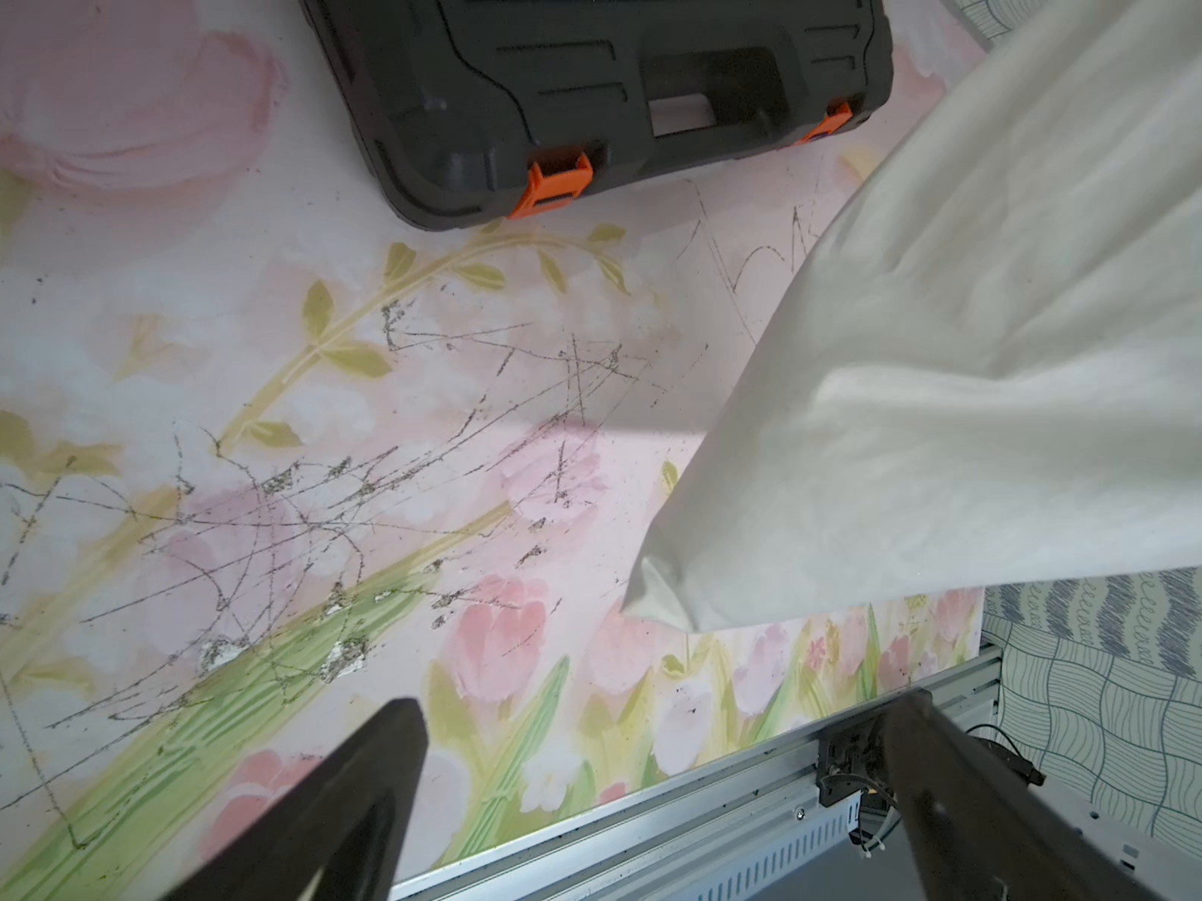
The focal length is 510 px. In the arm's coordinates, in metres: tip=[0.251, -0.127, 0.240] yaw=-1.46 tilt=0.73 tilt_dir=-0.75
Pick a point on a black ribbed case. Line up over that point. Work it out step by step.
Black ribbed case: pixel (606, 95)
Spot straight below the gripper: (428, 527)
Error right in the image ≈ 0.066 m
Error up in the image ≈ 0.201 m
Image right, in the arm's axes = (cos(yaw), sin(yaw)) = (cos(-1.46), sin(-1.46)) = (0.111, -0.994)
Image up, in the arm's axes = (-sin(yaw), cos(yaw)) = (0.994, 0.111)
Move = error right * image right + error up * image up = 0.066 * (0.111, -0.994) + 0.201 * (0.994, 0.111) = (0.207, -0.043) m
Goal = tip + move = (0.251, -0.127) + (0.207, -0.043) = (0.458, -0.170) m
Distance to move = sqrt(0.207^2 + (-0.043)^2) = 0.211 m
Lined up before moving (within 0.02 m)? 0.211 >= 0.02, so no
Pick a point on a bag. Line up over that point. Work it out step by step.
Bag: pixel (1038, 351)
Spot straight below the gripper: (428, 527)
Error right in the image ≈ 0.123 m
Error up in the image ≈ 0.072 m
Image right, in the arm's axes = (cos(yaw), sin(yaw)) = (cos(-1.46), sin(-1.46)) = (0.111, -0.994)
Image up, in the arm's axes = (-sin(yaw), cos(yaw)) = (0.994, 0.111)
Move = error right * image right + error up * image up = 0.123 * (0.111, -0.994) + 0.072 * (0.994, 0.111) = (0.085, -0.114) m
Goal = tip + move = (0.251, -0.127) + (0.085, -0.114) = (0.336, -0.241) m
Distance to move = sqrt(0.085^2 + (-0.114)^2) = 0.142 m
Lined up before moving (within 0.02 m)? 0.142 >= 0.02, so no
